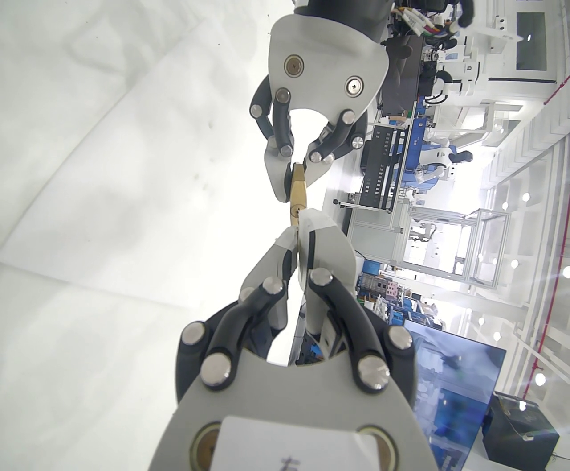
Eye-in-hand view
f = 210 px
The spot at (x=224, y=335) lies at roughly 6.9 cm from the camera.
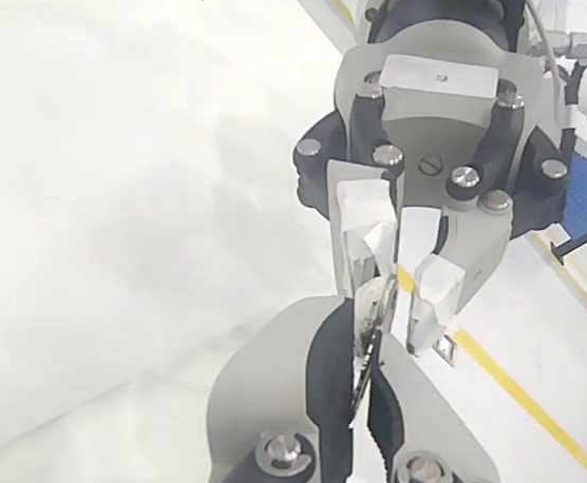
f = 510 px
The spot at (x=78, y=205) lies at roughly 26.6 cm from the camera.
